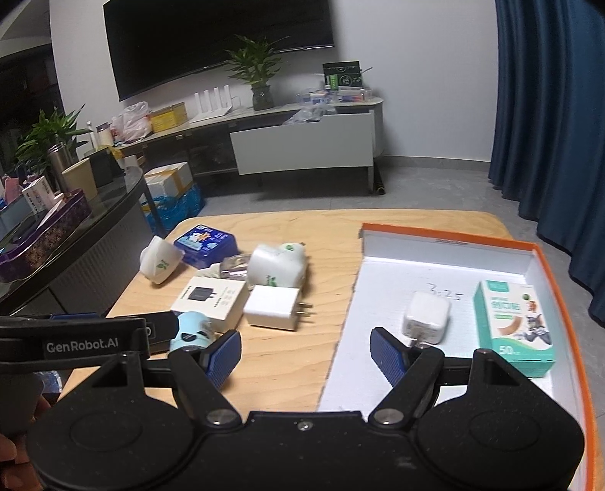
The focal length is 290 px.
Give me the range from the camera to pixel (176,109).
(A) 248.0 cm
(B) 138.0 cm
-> B
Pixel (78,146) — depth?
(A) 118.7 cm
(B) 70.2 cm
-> B
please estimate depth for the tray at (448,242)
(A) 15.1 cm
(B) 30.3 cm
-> B
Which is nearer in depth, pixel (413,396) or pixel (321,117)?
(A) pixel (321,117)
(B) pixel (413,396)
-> B
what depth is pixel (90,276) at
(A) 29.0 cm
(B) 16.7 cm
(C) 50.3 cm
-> C
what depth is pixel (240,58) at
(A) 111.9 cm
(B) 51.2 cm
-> A
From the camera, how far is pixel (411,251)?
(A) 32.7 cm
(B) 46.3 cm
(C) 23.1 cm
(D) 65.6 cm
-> A
